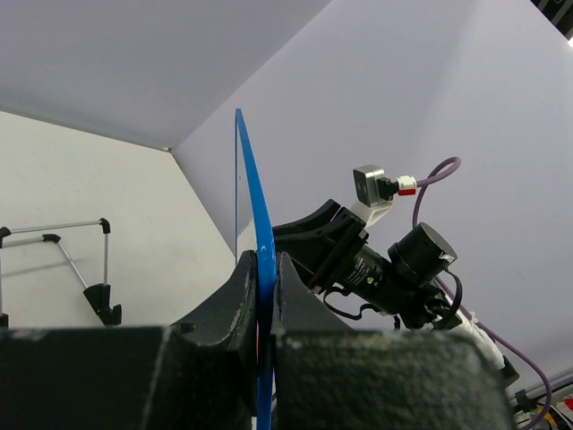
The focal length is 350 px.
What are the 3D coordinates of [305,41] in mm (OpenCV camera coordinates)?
(58, -489, 966)

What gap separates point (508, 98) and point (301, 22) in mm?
553

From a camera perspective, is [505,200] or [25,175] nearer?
[25,175]

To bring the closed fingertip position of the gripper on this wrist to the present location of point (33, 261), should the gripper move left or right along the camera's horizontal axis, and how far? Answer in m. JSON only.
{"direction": "left", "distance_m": 0.354}

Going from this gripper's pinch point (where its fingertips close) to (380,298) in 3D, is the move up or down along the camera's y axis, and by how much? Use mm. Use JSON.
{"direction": "down", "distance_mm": 77}

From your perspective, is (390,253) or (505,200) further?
(505,200)

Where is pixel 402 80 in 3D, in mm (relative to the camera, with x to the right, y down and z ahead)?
(295, -347, 877)

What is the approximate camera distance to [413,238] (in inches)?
15.76

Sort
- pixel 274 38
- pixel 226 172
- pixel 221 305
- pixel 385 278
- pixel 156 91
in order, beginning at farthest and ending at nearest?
pixel 226 172 > pixel 274 38 > pixel 156 91 > pixel 385 278 > pixel 221 305

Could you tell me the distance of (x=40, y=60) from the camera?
62.8 cm

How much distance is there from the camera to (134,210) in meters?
0.75

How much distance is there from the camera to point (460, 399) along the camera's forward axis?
1.17 inches

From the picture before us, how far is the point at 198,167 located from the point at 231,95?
0.24 metres

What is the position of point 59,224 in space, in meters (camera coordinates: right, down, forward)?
(-0.370, 0.009, 0.572)

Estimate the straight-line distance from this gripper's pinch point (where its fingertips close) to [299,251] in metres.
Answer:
0.23

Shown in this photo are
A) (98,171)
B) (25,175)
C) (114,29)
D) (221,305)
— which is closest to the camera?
(221,305)

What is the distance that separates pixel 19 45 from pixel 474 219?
38.03 inches

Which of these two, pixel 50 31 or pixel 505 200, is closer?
pixel 50 31

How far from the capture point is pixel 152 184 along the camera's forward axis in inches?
34.22

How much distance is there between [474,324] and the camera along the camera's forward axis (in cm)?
51.4

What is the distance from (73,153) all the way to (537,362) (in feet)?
3.56

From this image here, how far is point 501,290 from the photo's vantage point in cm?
79.6

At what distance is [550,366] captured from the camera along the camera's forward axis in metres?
0.76

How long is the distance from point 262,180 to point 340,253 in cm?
66.1

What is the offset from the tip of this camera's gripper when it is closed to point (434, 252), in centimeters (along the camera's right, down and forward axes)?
(17.1, 2.0, 23.8)

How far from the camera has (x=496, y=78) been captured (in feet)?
2.63

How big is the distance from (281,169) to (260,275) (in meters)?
0.89
